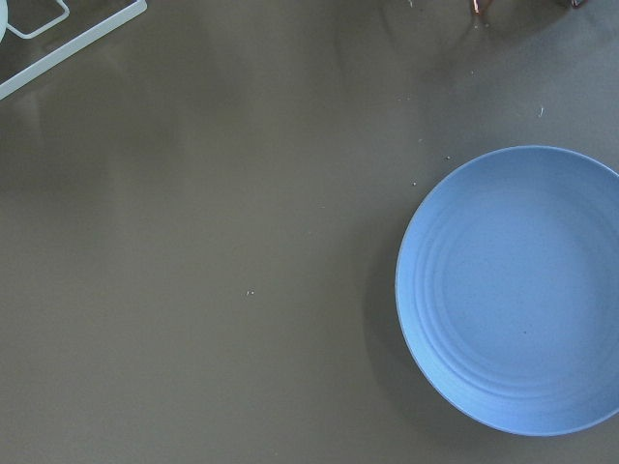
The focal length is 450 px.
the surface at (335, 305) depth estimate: 0.374 m
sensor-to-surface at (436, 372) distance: 0.359 m
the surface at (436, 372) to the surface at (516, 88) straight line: 0.252 m
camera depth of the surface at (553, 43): 0.394 m
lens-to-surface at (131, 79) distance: 0.378 m
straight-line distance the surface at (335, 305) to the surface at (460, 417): 0.139 m
